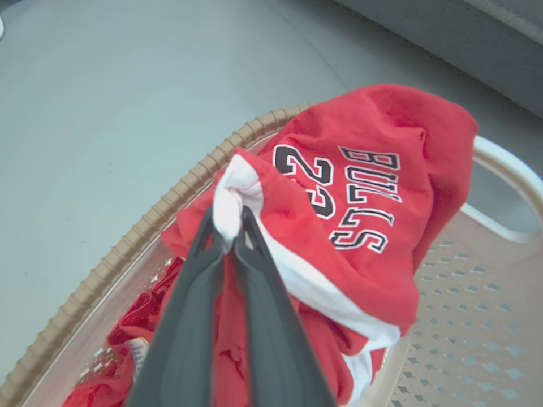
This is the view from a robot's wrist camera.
Input: Give the depth of the basket seen at [496, 316] relative to the camera.
Output: Around 7.5 in.
Input: Give the depth of the red clothing seen at [372, 169] relative to the camera.
Output: Around 5.1 in.
Input: Give the depth of pixel [257, 135] relative to the camera.
Output: Around 6.4 in.
Input: Give the depth of pixel [74, 247] relative to the camera.
Output: Around 10.8 in.
Input: Give the depth of pixel [443, 165] relative to the camera.
Output: Around 5.1 in.
